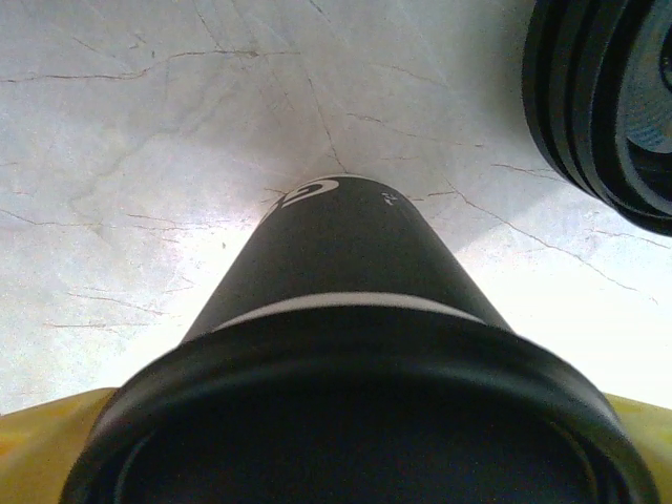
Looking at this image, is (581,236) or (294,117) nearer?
(294,117)

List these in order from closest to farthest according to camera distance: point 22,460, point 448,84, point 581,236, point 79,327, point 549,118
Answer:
point 22,460 < point 549,118 < point 448,84 < point 581,236 < point 79,327

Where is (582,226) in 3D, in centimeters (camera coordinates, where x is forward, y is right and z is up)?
(15.5, 9.5, 1.0)

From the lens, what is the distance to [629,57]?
0.268 feet

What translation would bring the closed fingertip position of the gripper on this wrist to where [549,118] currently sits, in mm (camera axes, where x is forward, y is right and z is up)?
(15, 56, 71)

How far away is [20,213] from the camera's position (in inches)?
6.04

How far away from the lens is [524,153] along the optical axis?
0.466ft

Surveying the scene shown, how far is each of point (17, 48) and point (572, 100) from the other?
0.16 m

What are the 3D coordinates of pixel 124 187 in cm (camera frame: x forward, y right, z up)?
(14.8, -7.5, 2.4)

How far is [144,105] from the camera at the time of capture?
135 millimetres

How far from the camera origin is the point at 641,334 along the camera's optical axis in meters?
0.18

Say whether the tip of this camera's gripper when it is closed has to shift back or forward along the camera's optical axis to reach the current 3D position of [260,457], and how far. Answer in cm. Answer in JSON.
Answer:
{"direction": "back", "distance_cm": 3.6}

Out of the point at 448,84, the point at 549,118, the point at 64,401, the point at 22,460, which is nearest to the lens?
the point at 22,460

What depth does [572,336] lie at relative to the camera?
18.0 centimetres

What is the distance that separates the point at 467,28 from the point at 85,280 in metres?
0.17

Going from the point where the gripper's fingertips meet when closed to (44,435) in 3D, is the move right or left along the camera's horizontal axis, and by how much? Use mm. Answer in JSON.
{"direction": "left", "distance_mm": 50}

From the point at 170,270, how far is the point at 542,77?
0.467ft

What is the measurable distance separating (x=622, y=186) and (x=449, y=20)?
6.8 centimetres

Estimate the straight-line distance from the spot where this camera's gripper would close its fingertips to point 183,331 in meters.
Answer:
0.11

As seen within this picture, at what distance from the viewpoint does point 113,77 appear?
0.430 feet

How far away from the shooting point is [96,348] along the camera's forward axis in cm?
18.4

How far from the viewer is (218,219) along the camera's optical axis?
0.15m

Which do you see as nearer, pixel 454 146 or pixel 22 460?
pixel 22 460

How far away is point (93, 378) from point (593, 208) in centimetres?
22.6

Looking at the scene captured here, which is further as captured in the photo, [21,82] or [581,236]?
[581,236]

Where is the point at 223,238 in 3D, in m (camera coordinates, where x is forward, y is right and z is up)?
(0.158, -0.041, 0.006)
